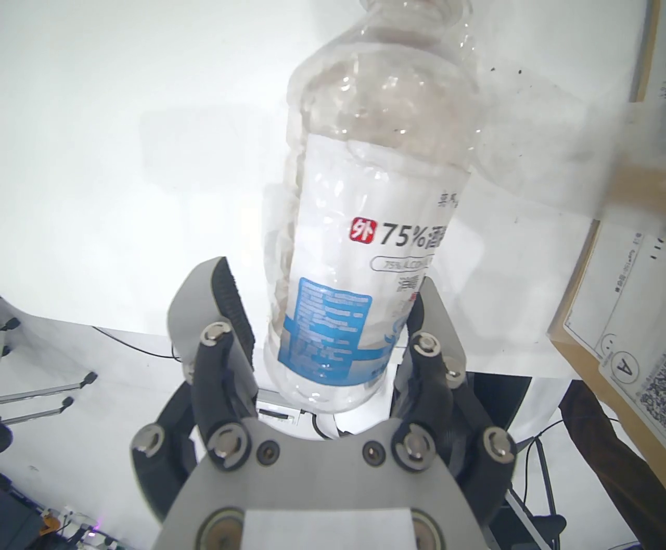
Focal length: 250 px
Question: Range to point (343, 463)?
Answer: 5.8cm

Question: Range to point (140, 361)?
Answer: 118.9cm

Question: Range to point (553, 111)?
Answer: 10.4cm

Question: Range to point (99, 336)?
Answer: 116.0cm

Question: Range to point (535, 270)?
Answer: 14.2cm

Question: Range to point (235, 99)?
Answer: 11.4cm

